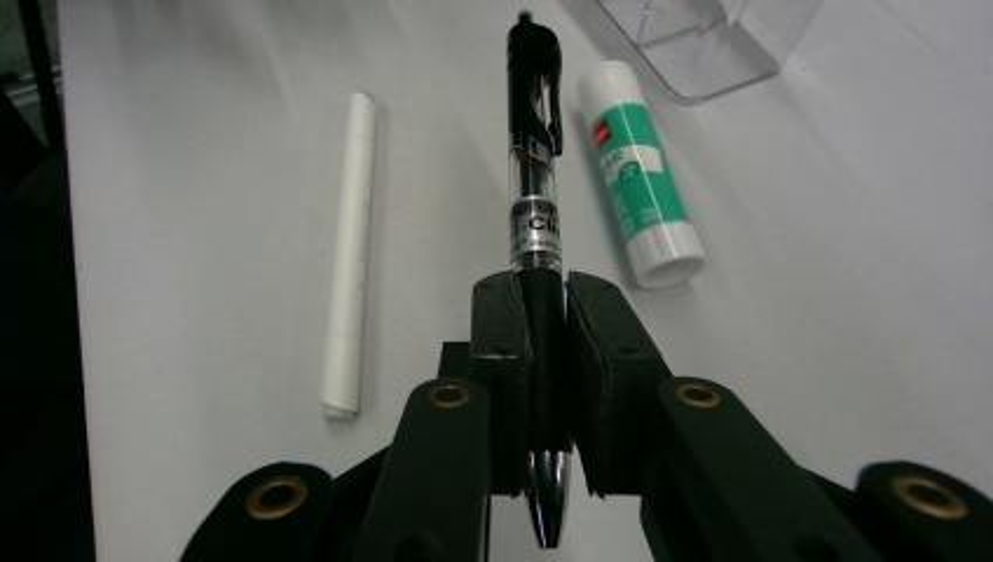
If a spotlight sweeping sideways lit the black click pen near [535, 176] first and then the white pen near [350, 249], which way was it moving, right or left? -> left
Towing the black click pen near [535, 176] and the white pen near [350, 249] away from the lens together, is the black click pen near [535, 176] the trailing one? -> yes
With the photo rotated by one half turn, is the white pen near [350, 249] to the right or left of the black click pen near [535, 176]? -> right
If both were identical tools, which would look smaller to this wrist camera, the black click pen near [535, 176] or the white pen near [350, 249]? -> the white pen
